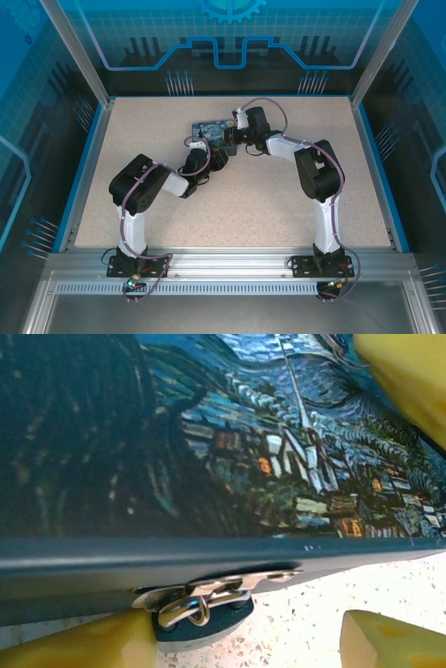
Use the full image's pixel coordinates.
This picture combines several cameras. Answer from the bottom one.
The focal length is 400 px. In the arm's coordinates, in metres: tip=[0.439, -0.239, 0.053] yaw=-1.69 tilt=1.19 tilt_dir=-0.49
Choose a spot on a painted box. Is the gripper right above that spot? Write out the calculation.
Painted box: at (223, 447)
Spot straight below the gripper: (161, 652)
Offset right in the picture ≈ -0.035 m, ignoring height (the point only appears right of the landing spot because of the viewpoint)
Offset up in the picture ≈ 0.017 m
Picture right, in the arm's axes = (cos(yaw), sin(yaw)) = (cos(-1.69), sin(-1.69)) = (-0.119, -0.993)
Picture up, in the arm's axes = (-sin(yaw), cos(yaw)) = (0.993, -0.119)
Move = offset right * picture right + offset up * picture up = -0.035 * (-0.119, -0.993) + 0.017 * (0.993, -0.119) = (0.021, 0.033) m
Goal = tip + move = (0.439, -0.239) + (0.021, 0.033) = (0.460, -0.206) m
Distance to move = sqrt(0.021^2 + 0.033^2) = 0.039 m
Lined up (within 0.02 m)? 0.039 >= 0.02, so no
